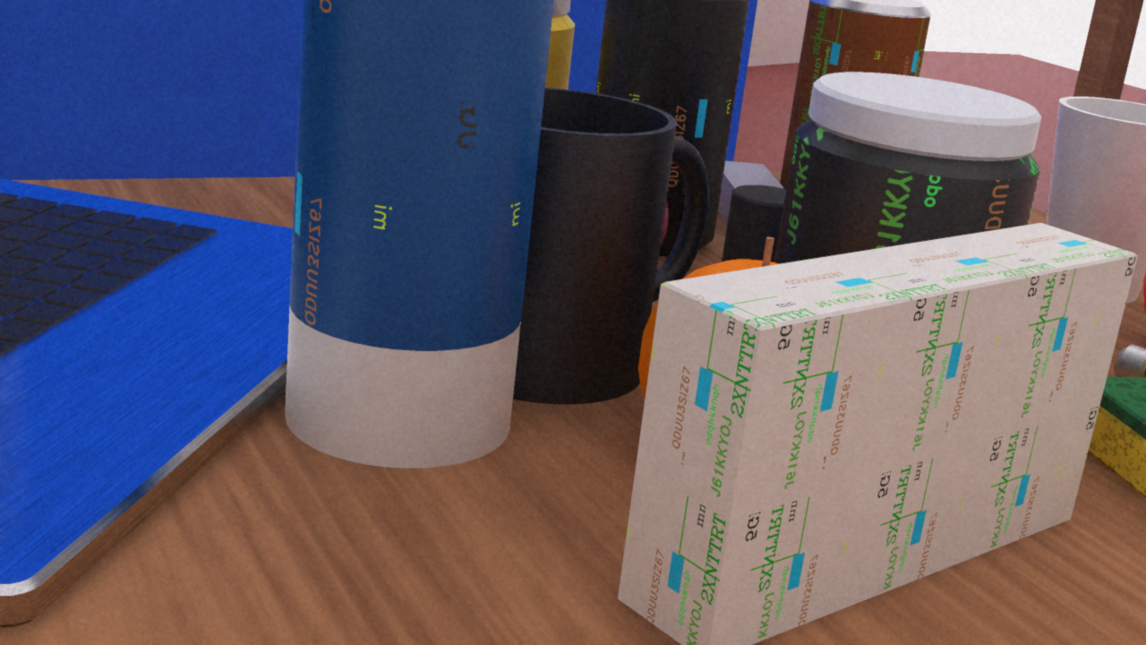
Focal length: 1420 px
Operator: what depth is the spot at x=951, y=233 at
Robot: Looks like 0.486 meters.
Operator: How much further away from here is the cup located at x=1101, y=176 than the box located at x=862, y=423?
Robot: It's 0.311 meters deeper.
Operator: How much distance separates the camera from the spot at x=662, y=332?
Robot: The depth is 0.358 meters.
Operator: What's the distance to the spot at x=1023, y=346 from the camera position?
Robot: I'd say 0.409 meters.
